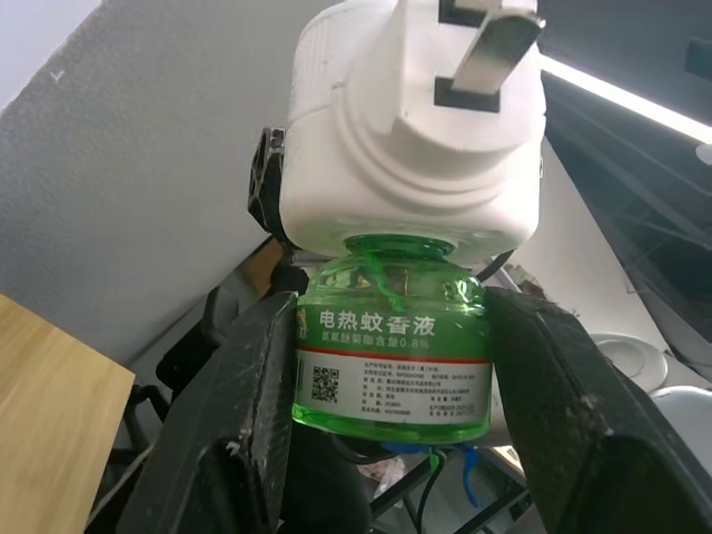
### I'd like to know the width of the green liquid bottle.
3.9 centimetres

